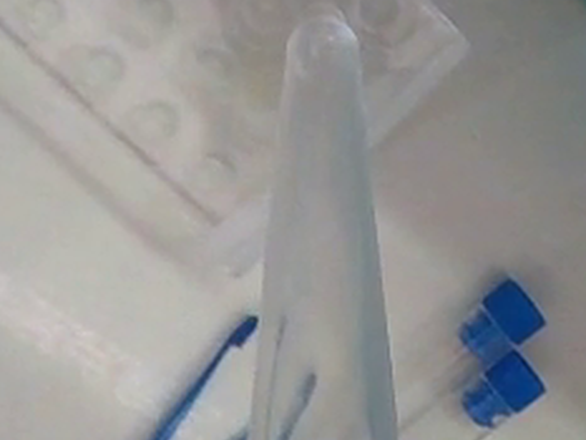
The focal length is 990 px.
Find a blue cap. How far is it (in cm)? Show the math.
Pixel: (509, 385)
Edge pixels: (466, 414), (531, 370)
Apparent span = sqrt((531 - 466)^2 + (414 - 370)^2) = 78 px
Real span: about 2.1 cm
Distance = focal length * real span / apparent span = 990 * 2.1 / 78 = 26.7 cm
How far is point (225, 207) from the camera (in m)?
0.259
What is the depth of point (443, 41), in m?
0.248
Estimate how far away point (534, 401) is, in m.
0.262
